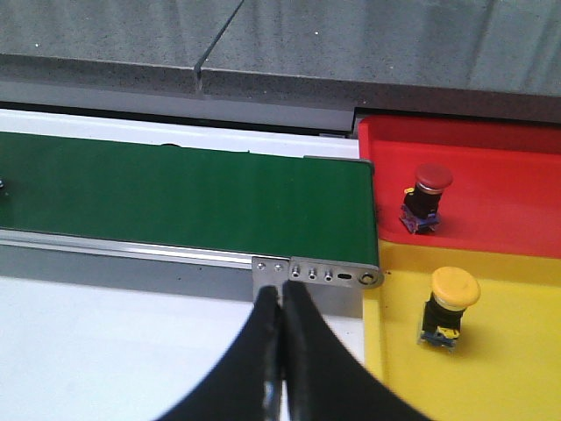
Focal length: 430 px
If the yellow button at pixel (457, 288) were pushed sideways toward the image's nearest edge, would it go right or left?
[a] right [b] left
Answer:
a
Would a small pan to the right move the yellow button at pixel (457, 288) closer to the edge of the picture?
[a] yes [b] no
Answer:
b
